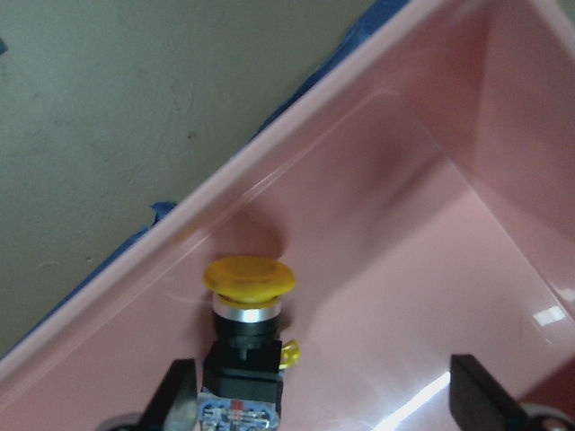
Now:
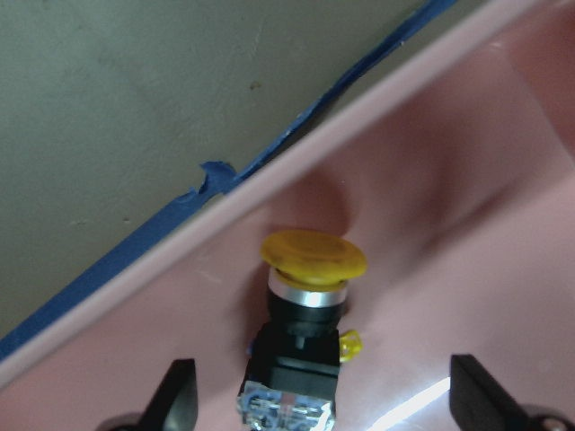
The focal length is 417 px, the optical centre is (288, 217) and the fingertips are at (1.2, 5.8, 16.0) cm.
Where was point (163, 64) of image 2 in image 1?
[111, 122]
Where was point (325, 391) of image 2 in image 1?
[268, 395]
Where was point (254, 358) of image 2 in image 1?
[205, 372]
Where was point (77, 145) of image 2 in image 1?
[40, 196]
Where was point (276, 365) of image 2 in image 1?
[223, 376]
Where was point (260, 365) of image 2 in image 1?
[210, 377]
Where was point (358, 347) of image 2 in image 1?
[296, 354]
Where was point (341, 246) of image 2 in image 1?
[273, 267]
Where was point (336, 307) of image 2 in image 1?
[272, 320]
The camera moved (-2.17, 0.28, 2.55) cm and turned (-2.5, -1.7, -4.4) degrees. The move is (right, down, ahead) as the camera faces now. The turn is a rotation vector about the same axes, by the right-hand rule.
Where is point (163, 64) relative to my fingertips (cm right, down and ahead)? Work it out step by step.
In image 1: (111, 122)
Lens distortion: small
Without the rotation = (111, 122) rotated by (2.5, 1.7, 4.4) degrees = (132, 91)
Disparity in x = 132 − 163 = -31 px
Pixels from centre = 132 − 288 = -156 px
Depth = (focal length × move right − pixels from centre × move ahead) ÷ disparity = (417 × (-2.17) − (-156) × 2.55) ÷ (-31) = (-904.89 − (-397.8)) ÷ (-31) = -507.09 ÷ (-31) = 16.4 cm
Right of the camera = (x − centre x) × depth ÷ focal length = (163 − 288) × 16.4 ÷ 417 = -4.9 cm
Down from the camera = (y − centre y) × depth ÷ focal length = (64 − 217) × 16.4 ÷ 417 = -6.0 cm
From the fingertips = (right, down, depth) − fingertips = (-4.9, -6.0, 16.4) − (1.2, 5.8, 16.0) = (-6.1, -11.8, 0.4) cm
Between the fingers? no
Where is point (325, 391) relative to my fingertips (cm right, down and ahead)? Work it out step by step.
In image 1: (268, 395)
Lens distortion: small
Without the rotation = (268, 395) rotated by (2.5, 1.7, 4.4) degrees = (268, 372)
Disparity in x = 268 − 325 = -57 px
Pixels from centre = 268 − 288 = -20 px
Depth = (focal length × move right − pixels from centre × move ahead) ÷ disparity = (417 × (-2.17) − (-20) × 2.55) ÷ (-57) = (-904.89 − (-51)) ÷ (-57) = -853.89 ÷ (-57) = 15.0 cm
Right of the camera = (x − centre x) × depth ÷ focal length = (325 − 288) × 15.0 ÷ 417 = 1.3 cm
Down from the camera = (y − centre y) × depth ÷ focal length = (391 − 217) × 15.0 ÷ 417 = 6.3 cm
From the fingertips = (right, down, depth) − fingertips = (1.3, 6.3, 15.0) − (1.2, 5.8, 16.0) = (0.1, 0.5, -1.0) cm
Between the fingers? yes
